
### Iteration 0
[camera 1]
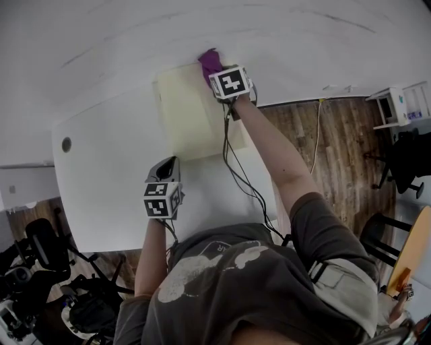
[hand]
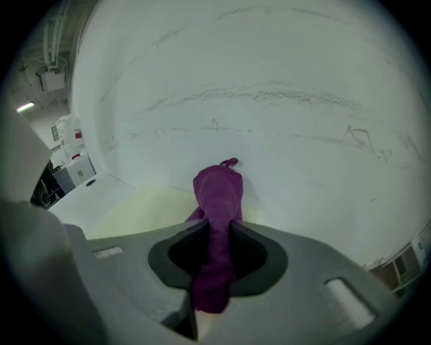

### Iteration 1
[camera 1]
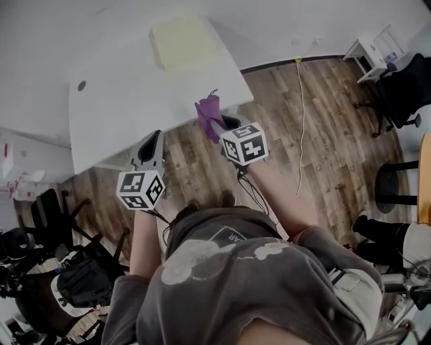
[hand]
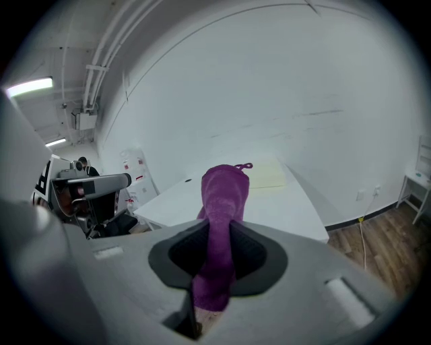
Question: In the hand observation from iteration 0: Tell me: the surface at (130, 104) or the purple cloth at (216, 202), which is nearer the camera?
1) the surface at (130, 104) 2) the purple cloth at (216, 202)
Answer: 2)

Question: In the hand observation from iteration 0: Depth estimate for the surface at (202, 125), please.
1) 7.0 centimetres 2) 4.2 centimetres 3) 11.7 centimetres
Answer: 3)

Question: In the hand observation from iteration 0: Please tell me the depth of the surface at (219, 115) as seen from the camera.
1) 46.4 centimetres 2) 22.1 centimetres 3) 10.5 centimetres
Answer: 3)

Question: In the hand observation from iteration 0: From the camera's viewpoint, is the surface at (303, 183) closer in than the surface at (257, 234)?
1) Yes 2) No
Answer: 2)

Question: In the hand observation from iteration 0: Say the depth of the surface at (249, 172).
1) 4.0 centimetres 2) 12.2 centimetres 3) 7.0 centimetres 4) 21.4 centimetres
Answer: 2)

